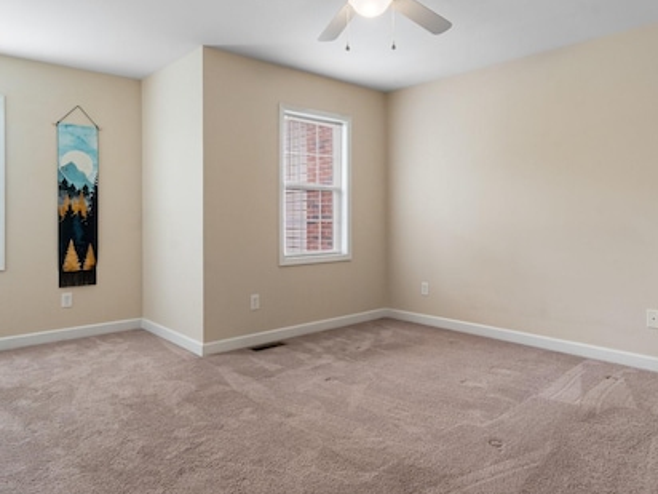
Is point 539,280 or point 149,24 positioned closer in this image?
point 149,24

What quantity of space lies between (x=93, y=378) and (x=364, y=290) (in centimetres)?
269

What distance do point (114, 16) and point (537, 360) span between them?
3.97 metres

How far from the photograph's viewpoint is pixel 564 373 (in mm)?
3479

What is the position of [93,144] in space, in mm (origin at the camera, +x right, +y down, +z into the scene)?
(-2185, -965, 4665)

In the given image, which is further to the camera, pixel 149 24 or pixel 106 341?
pixel 106 341

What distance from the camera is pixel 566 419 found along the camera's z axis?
2.73 meters

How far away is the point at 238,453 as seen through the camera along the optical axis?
245cm

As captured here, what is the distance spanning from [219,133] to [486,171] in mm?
2426

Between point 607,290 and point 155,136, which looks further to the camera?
point 155,136

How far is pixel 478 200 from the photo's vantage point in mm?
4560

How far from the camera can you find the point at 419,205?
5.11 m

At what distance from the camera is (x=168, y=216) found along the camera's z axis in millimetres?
4541

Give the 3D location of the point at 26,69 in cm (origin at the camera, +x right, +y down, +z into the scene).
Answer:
(-259, -154, 430)

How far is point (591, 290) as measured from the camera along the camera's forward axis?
149 inches

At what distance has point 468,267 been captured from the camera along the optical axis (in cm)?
467

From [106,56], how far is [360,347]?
3295mm

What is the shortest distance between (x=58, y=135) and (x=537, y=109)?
423cm

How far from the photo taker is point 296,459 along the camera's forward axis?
7.80 ft

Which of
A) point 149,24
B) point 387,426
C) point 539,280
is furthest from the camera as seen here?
point 539,280

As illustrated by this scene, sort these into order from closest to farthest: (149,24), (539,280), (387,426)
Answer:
(387,426)
(149,24)
(539,280)

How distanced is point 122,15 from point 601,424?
12.8 feet

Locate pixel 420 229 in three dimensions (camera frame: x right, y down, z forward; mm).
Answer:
(979, -193, 5107)
